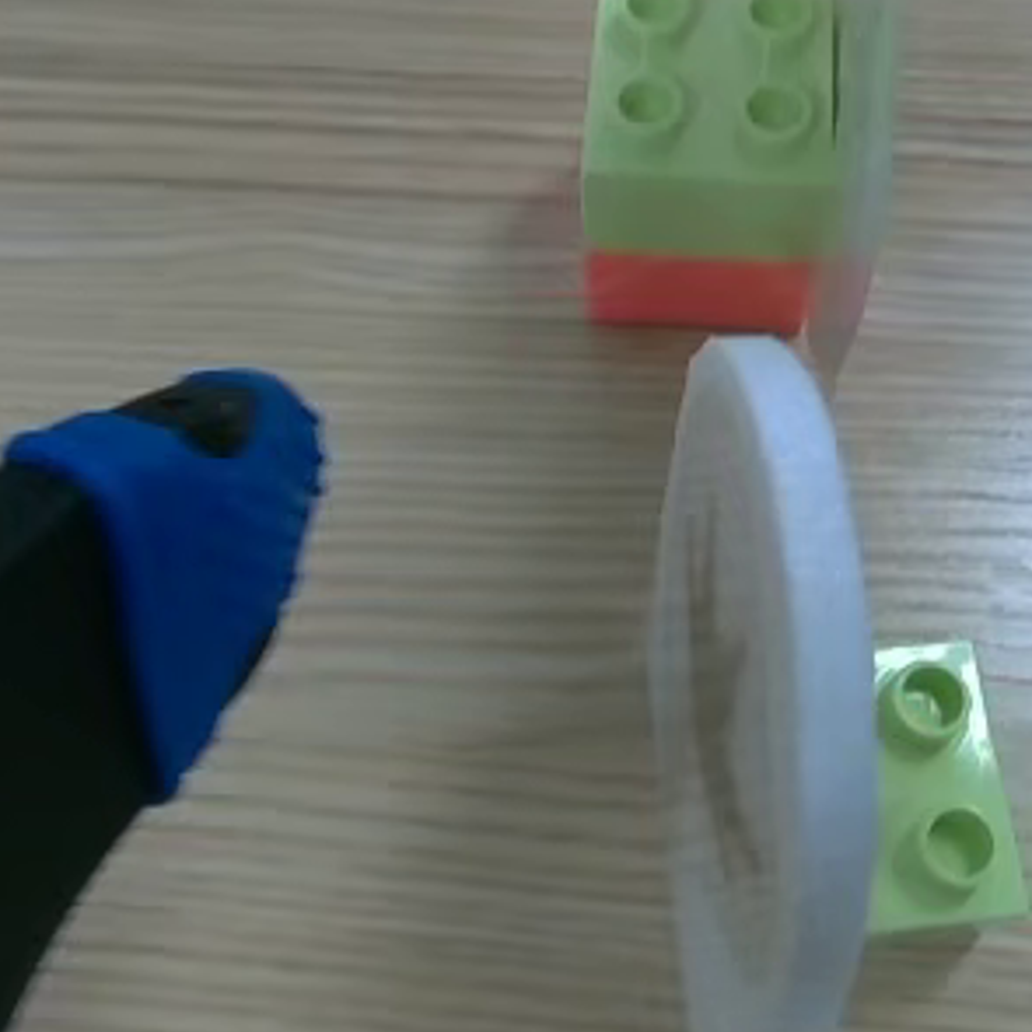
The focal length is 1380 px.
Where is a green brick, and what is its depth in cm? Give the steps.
Location: (946, 799)
Edges: (927, 643), (949, 929)
Size in pixels = sqrt((949 - 927)^2 + (929 - 643)^2) = 287 px
Actual size: about 3.1 cm
Distance = focal length * actual size / size in pixels = 1380 * 3.1 / 287 = 14.9 cm
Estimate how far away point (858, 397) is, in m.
0.202
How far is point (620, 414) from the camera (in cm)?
20.2
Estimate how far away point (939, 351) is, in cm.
20.5
